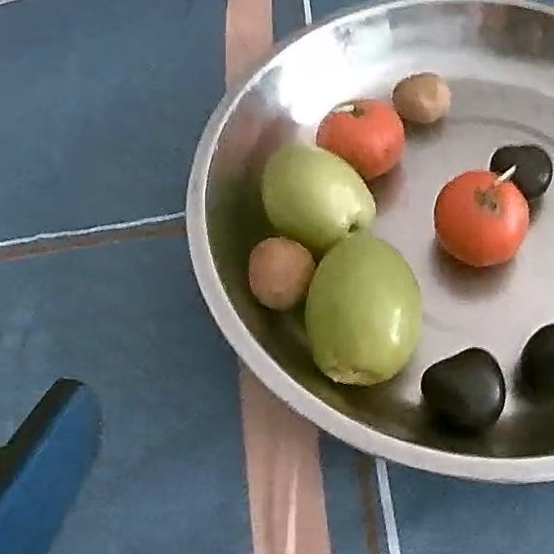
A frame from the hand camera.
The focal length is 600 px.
[request] Does dragging the dark fruit located at (465,389) rightward take it away from the middle of the image?
[reply] yes
[request] Would turning the camera left reduce the error in centring the silver plate located at (530,71)?
[reply] no
[request] From the middle of the image, which direction, left or right, should a sideways sweep go so that it reaches the border having never met the silver plate located at (530,71)?
[reply] left
[request] At the same range, which of the dark fruit located at (465,389) or the silver plate located at (530,71) would return fewer points to a depth camera?
[reply] the dark fruit
[request] Rotating the image by a half turn, which half holds the dark fruit located at (465,389), right or left?
[reply] left
